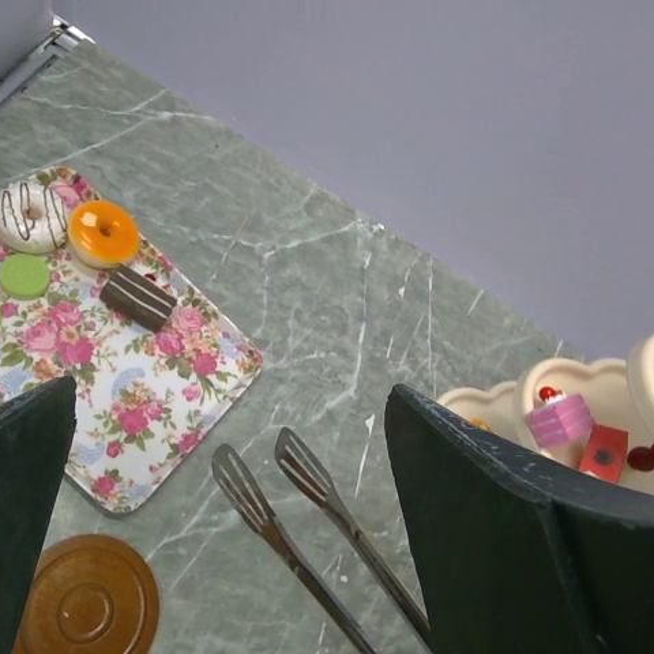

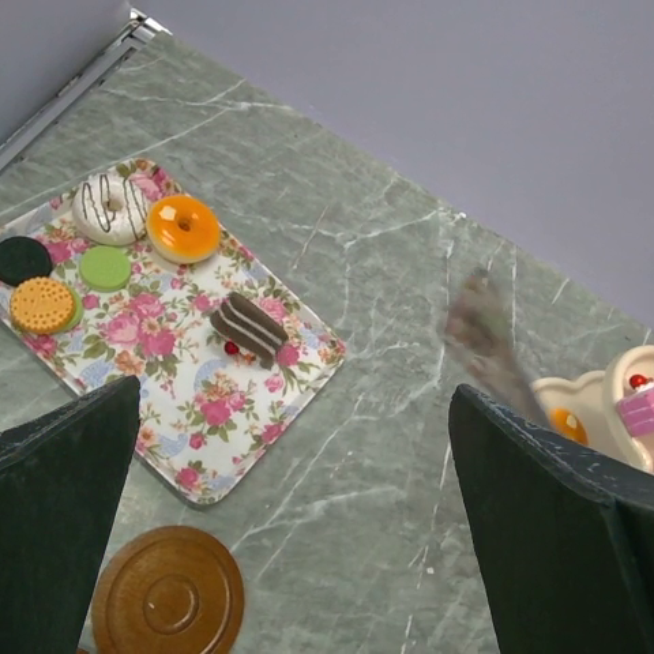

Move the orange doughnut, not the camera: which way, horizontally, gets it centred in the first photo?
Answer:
Right.
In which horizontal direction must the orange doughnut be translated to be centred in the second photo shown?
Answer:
Right.
